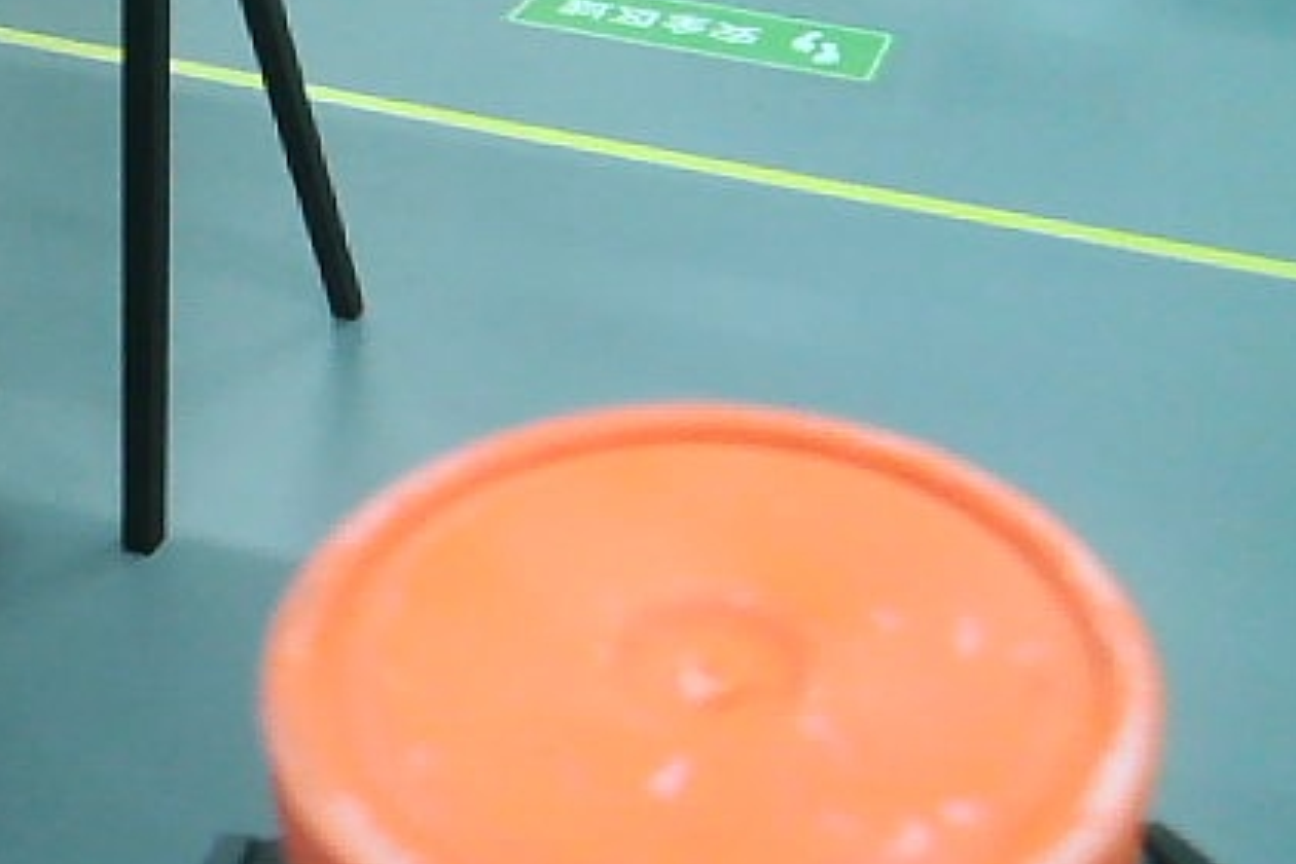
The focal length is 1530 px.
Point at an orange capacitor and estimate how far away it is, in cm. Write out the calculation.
Pixel: (708, 754)
Edge pixels: (285, 856), (1140, 856)
Span in pixels = 1140 - 285 = 855 px
Real span ≈ 4.5 cm
Distance = focal length × real span / span in pixels = 1530 × 4.5 / 855 = 8.1 cm
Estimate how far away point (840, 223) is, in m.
2.351
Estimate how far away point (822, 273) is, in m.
2.225
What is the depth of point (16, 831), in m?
1.361
